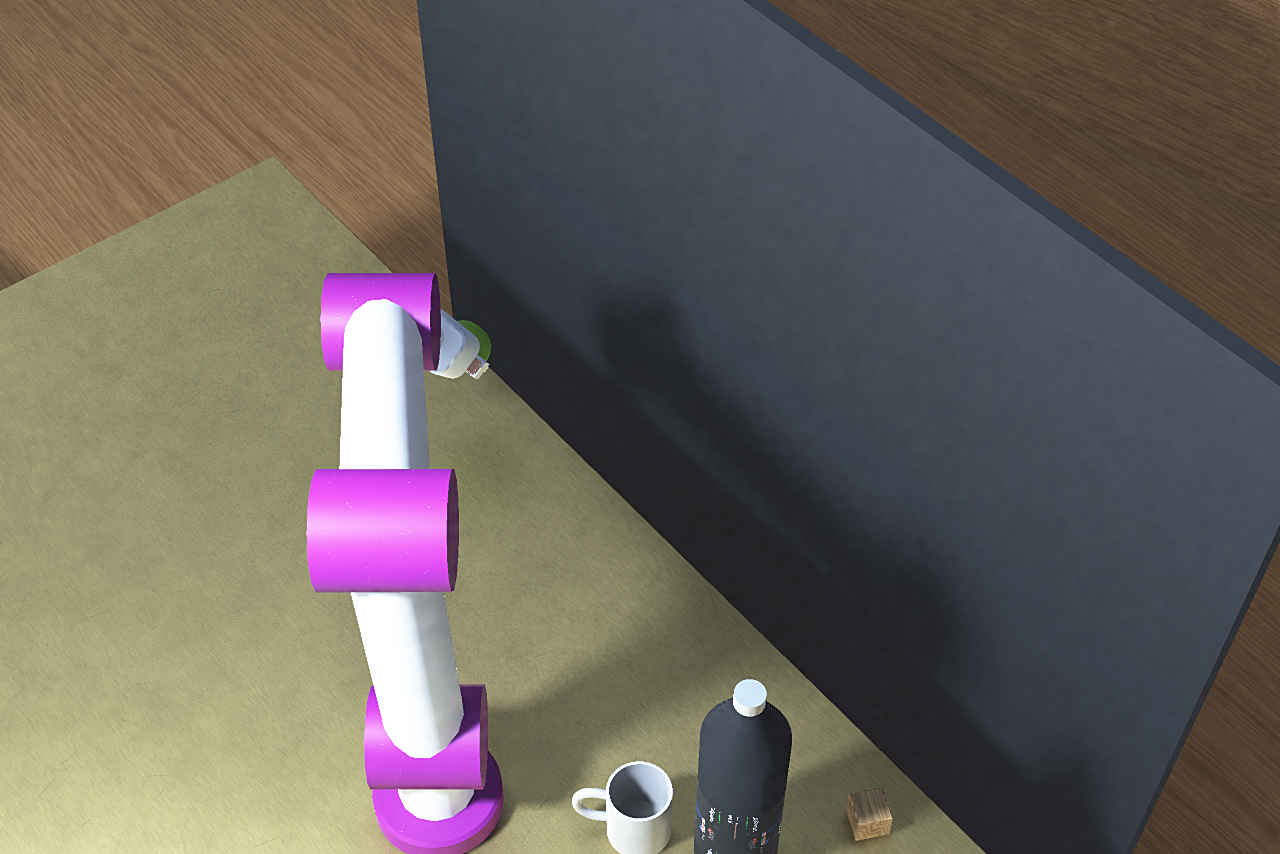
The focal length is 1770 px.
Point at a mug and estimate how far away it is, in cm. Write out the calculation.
Location: (633, 808)
Edge pixels: (609, 780), (668, 839)
Apparent span = sqrt((668 - 609)**2 + (839 - 780)**2) = 83 px
True span ~ 8.6 cm
Distance = focal length * true span / apparent span = 1770 * 8.6 / 83 = 183.4 cm
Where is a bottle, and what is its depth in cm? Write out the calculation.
Location: (742, 774)
Edge pixels: (698, 765), (787, 770)
Apparent span = sqrt((787 - 698)**2 + (770 - 765)**2) = 89 px
True span ~ 8.4 cm
Distance = focal length * true span / apparent span = 1770 * 8.4 / 89 = 167.1 cm
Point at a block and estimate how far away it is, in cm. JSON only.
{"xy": [869, 814], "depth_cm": 185.1}
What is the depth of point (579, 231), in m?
2.525
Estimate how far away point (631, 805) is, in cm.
189.3
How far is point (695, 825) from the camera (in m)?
1.818
